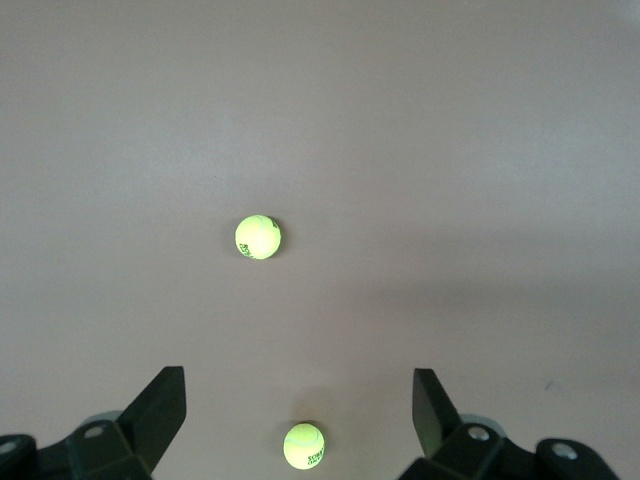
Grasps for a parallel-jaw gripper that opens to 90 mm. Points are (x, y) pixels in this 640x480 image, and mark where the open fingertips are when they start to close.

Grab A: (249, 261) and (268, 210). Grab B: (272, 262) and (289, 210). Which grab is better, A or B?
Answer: A

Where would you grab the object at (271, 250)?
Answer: [[245, 212], [274, 260]]

